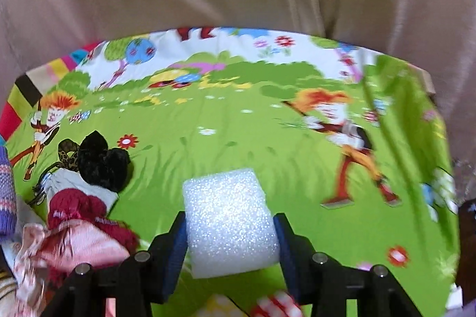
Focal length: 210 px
Verify: width of the white foam block near 231,236 > 7.6 centimetres? (Y/N)
N
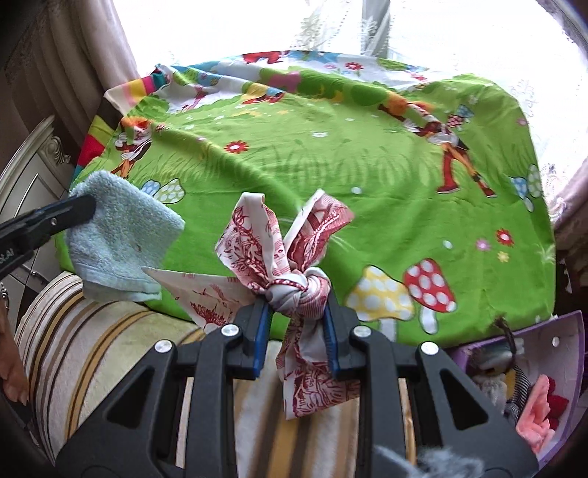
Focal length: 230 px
Verify: width of the knot near 294,294 > 7 centimetres? (Y/N)
N
